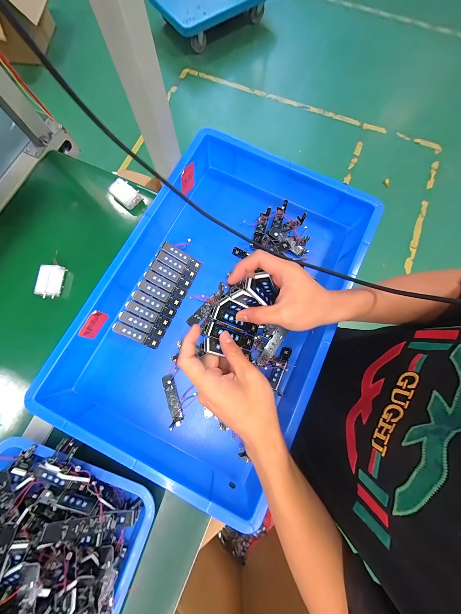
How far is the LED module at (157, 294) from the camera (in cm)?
37.7
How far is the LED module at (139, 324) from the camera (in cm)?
36.5
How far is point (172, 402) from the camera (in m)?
0.35
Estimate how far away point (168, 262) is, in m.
0.38
